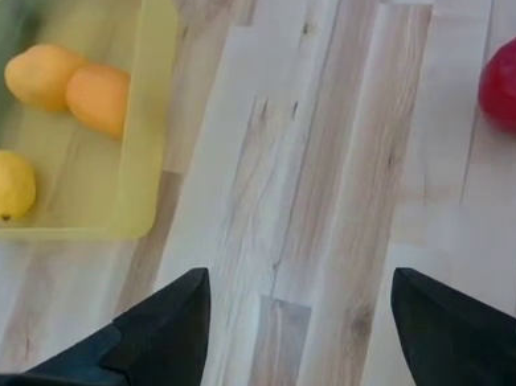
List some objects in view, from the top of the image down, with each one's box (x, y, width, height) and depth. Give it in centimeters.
orange fruit: [4, 44, 82, 68], 37.8 cm
orange fruit: [66, 63, 64, 76], 35.2 cm

